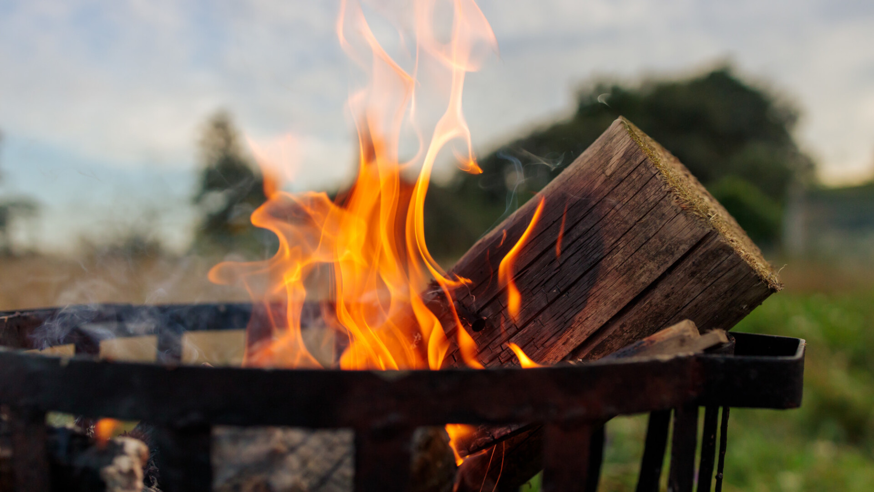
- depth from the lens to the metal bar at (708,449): 13 inches
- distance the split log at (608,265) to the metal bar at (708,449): 5 inches
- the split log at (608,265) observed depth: 15 inches
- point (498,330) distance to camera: 16 inches
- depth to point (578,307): 15 inches
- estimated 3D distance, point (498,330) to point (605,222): 4 inches
